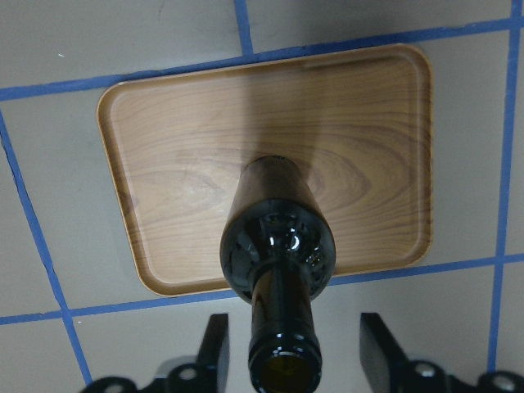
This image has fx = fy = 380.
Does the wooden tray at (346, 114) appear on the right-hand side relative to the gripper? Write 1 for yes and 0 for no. 1
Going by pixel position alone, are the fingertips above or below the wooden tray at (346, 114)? below
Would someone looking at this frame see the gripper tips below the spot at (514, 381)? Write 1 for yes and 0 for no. 0
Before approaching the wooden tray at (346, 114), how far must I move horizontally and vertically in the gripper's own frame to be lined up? right: 0.066 meters; up: 0.115 meters
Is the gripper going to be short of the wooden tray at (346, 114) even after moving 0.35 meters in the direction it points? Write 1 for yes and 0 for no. 0
